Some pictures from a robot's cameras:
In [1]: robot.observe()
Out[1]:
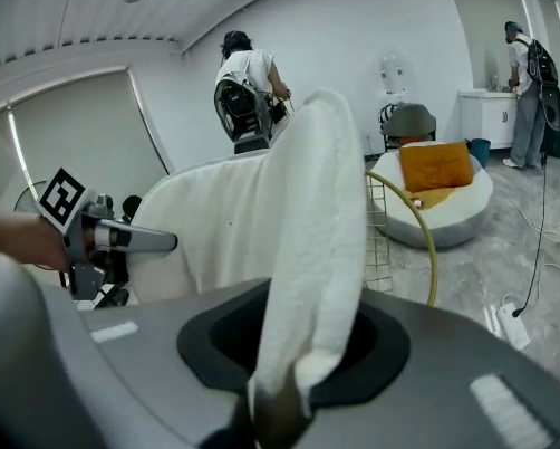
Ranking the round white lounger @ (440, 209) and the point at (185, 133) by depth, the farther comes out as the point at (185, 133).
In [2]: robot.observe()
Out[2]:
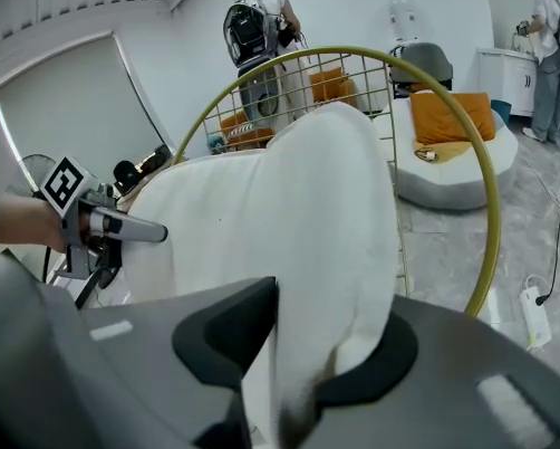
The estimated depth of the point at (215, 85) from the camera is 2.15 m.
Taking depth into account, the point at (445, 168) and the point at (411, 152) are 0.21 m apart.
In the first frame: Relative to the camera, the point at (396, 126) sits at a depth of 1.05 m.
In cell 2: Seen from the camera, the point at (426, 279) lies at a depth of 0.52 m.
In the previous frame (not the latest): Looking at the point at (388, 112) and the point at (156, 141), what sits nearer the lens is the point at (388, 112).
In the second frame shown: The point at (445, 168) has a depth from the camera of 0.56 m.
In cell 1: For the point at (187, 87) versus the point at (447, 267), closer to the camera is the point at (447, 267).
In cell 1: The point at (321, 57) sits 1.44 m from the camera.
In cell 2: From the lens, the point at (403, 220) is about 0.72 m away.
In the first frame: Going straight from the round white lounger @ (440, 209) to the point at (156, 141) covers 3.44 m.
